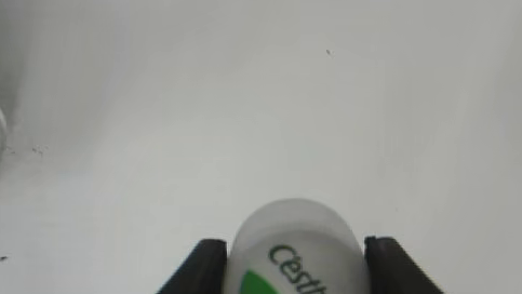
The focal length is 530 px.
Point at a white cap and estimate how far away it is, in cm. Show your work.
Position in the image: (296, 293)
Edge pixels: (225, 280), (369, 280)
Size in the image = 369 - 225 = 144 px
Physical size ≈ 2.8 cm
Depth = focal length × physical size / size in the image = 530 × 2.8 / 144 = 10.3 cm
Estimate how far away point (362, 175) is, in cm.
27.2
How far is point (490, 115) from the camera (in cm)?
26.9
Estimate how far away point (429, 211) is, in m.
0.280
